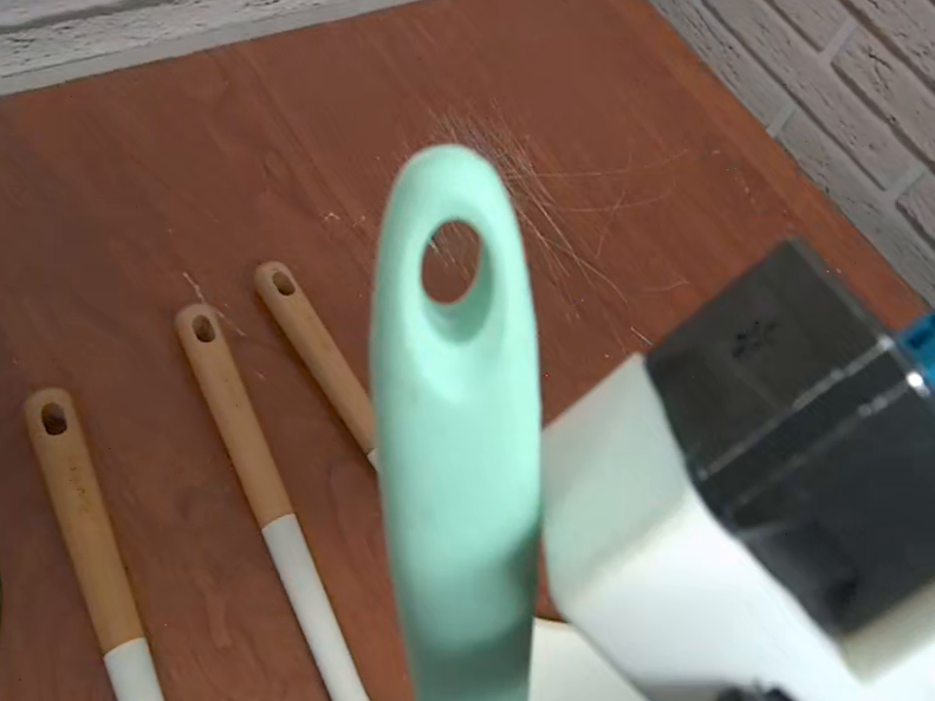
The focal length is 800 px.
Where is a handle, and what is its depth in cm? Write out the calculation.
Pixel: (200, 320)
Opposite edges: (191, 305), (276, 518)
Size in the image = √((276 - 191)² + (518 - 305)²) = 229 px
Physical size ≈ 12.0 cm
Depth = focal length · physical size / size in the image = 800 · 12.0 / 229 = 41.9 cm
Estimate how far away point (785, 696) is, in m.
0.102
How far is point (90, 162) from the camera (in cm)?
48.3
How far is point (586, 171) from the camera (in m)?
0.606
